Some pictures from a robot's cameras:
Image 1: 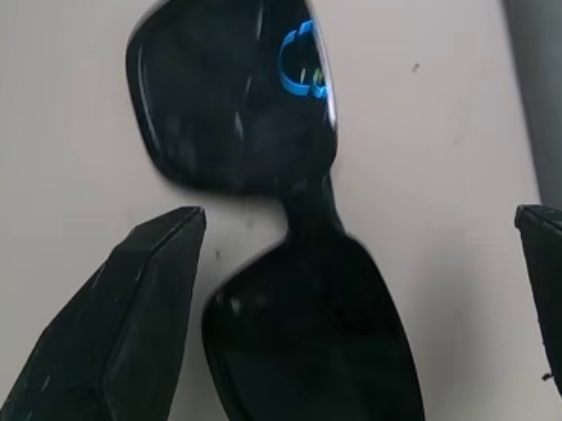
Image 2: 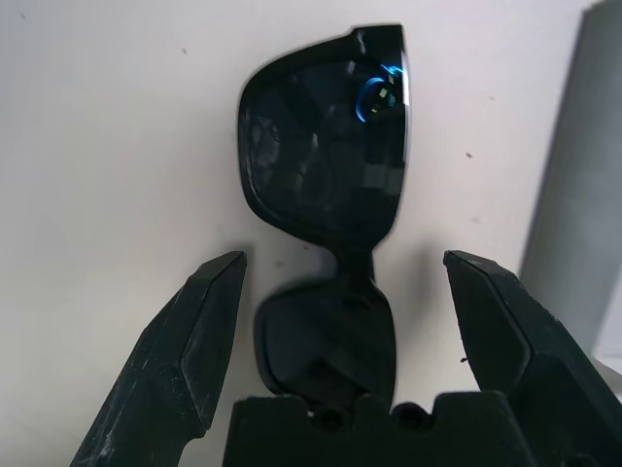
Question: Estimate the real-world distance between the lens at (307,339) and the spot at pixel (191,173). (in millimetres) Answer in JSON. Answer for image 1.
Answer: {"estimate_mm": 54}

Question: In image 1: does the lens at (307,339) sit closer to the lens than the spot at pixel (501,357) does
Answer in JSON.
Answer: {"estimate": true}

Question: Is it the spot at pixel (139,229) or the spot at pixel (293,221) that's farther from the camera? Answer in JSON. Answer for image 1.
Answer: {"estimate": "spot at pixel (293,221)"}

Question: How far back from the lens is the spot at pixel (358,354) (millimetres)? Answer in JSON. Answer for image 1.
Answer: {"estimate_mm": 161}

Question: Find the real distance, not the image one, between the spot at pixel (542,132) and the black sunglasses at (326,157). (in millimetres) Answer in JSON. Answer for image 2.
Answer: {"estimate_mm": 92}

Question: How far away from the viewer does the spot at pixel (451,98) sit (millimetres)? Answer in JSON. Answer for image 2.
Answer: {"estimate_mm": 135}

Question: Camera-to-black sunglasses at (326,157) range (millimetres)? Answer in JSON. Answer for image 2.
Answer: {"estimate_mm": 114}

